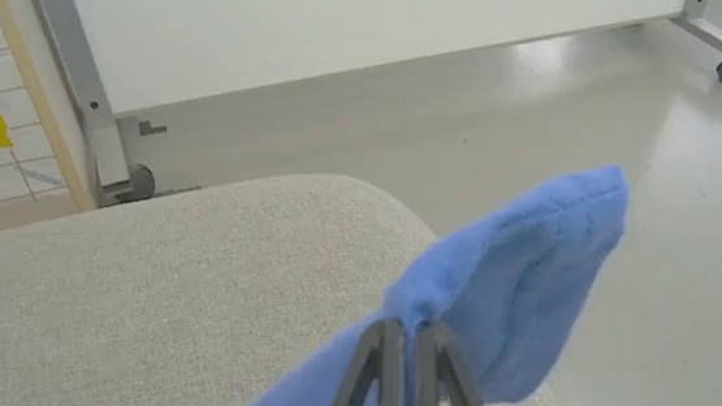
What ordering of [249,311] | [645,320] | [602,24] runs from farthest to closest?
[602,24] > [645,320] > [249,311]

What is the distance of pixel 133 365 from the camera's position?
0.327 m

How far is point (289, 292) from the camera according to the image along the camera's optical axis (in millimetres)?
374

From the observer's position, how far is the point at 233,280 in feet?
1.245

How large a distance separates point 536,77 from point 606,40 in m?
0.239

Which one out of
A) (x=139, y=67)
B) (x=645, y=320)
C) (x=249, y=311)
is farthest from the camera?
(x=139, y=67)

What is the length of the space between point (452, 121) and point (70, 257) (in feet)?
2.847

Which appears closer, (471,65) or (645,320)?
(645,320)

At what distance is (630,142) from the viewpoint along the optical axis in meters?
1.110

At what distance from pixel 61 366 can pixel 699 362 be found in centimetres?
71.4

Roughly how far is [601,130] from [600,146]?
0.152 feet

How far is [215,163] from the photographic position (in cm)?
109.8

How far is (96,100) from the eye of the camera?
1003 mm

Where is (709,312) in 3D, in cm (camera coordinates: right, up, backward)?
(45.7, -14.3, -80.6)

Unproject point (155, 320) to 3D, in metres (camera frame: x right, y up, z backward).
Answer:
(-0.114, -0.066, -0.352)

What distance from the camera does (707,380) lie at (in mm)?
725

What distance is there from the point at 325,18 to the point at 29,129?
1.597ft

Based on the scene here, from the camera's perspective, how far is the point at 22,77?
812mm

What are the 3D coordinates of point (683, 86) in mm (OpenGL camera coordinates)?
(629, 226, -1252)

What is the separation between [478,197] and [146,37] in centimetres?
56.3

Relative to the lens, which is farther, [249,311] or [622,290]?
[622,290]

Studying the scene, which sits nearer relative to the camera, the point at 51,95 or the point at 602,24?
the point at 51,95

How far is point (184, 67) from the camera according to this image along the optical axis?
1056 millimetres
